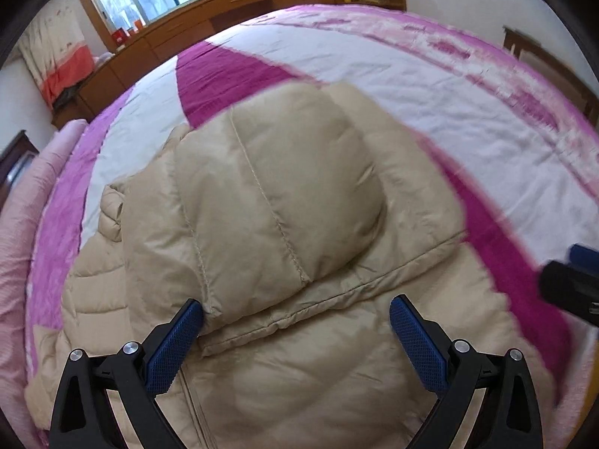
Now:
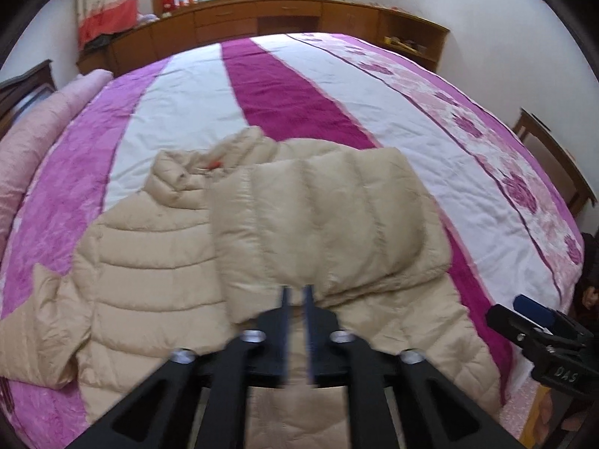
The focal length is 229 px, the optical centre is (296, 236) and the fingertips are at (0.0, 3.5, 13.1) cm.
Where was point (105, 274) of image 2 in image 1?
[80, 323]
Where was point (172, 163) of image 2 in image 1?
[114, 195]
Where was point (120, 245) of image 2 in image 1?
[85, 293]
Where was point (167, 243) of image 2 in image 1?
[117, 280]
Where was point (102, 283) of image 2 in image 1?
[80, 332]
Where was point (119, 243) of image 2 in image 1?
[84, 291]
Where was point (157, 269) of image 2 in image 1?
[114, 310]
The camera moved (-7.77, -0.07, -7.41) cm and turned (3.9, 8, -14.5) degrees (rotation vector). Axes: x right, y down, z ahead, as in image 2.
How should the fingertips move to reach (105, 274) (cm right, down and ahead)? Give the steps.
In image 1: (80, 323)
Lens distortion: too large to triangulate
Estimated depth ≈ 19.5 cm
Right of the camera ≈ -22.5 cm
Down from the camera ≈ 4.5 cm
Offset = (right, down, depth) - fingertips = (-22.5, 4.5, 19.5) - (0.0, 3.5, 13.1) = (-22.5, 1.0, 6.4) cm
Between the fingers? no
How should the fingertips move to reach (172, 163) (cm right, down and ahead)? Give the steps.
In image 1: (114, 195)
Lens distortion: too large to triangulate
Estimated depth ≈ 26.9 cm
Right of the camera ≈ -17.0 cm
Down from the camera ≈ -10.1 cm
Offset = (right, down, depth) - fingertips = (-17.0, -10.1, 26.9) - (0.0, 3.5, 13.1) = (-17.0, -13.6, 13.8) cm
Between the fingers? no
